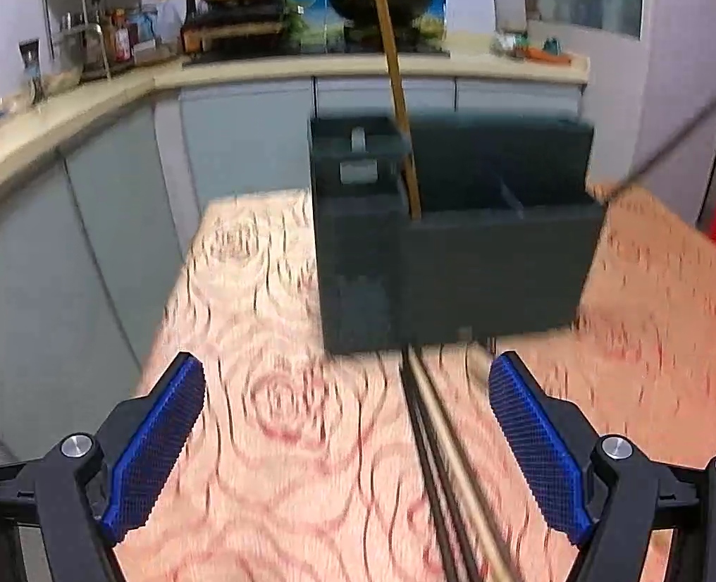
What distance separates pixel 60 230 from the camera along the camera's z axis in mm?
638

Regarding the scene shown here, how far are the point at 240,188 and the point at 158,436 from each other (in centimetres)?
115.0

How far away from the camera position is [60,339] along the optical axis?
0.640 metres

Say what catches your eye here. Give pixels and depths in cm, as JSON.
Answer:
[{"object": "table", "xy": [273, 484], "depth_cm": 23.7}, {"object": "utensil holder", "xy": [456, 238], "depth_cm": 26.5}]

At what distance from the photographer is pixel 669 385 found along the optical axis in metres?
0.277

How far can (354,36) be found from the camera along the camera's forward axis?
3.867 ft

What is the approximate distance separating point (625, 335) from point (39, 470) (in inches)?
15.54

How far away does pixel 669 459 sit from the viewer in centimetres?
22.6

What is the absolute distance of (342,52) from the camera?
103.0 cm

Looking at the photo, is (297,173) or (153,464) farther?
(297,173)

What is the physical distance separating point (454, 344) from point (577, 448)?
0.251m

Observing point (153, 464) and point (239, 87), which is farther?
point (239, 87)

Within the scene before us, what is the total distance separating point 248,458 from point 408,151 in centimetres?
20.5

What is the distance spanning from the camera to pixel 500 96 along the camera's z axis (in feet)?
3.337

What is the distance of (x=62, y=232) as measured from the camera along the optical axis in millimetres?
646

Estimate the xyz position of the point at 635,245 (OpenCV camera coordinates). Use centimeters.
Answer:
(33.1, -4.6, 44.0)

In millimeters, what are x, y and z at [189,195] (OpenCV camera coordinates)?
(-486, -268, 1163)

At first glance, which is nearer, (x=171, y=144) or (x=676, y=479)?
(x=676, y=479)
